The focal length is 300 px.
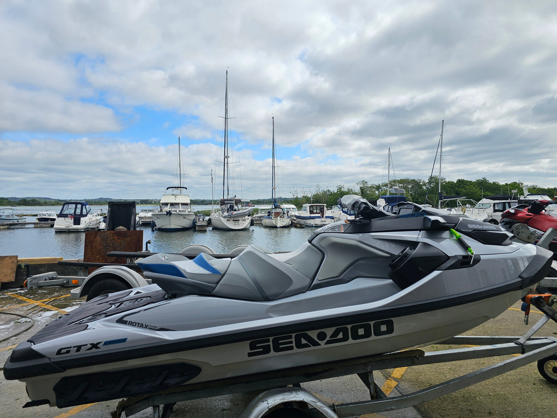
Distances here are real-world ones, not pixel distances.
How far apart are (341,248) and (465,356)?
1.24m

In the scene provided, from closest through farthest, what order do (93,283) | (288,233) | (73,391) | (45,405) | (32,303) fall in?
(73,391) → (45,405) → (93,283) → (32,303) → (288,233)

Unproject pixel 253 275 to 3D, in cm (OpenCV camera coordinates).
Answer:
(-15, 41, 188)

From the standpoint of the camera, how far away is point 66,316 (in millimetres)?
2100

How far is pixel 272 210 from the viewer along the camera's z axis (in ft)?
131

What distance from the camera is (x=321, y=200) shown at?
53812 millimetres

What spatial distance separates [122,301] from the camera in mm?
2121

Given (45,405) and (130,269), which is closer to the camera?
(45,405)

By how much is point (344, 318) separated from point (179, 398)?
3.47 ft

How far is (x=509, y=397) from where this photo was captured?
247 centimetres

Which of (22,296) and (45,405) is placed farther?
(22,296)

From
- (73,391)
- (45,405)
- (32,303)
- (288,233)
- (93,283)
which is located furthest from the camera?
(288,233)

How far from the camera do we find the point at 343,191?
36.9 m

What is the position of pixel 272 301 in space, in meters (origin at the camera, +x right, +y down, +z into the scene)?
(-0.03, 0.54, 1.77)

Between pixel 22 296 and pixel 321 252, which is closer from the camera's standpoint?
pixel 321 252

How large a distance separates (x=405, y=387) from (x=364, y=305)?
1516 millimetres

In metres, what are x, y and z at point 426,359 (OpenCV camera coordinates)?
(1.01, 1.03, 2.06)

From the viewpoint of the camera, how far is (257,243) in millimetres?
23906

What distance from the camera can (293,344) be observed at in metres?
1.66

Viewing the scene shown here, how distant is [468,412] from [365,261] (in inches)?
59.9

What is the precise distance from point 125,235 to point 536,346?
233 inches

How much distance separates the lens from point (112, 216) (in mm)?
7438

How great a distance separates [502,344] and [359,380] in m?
1.18
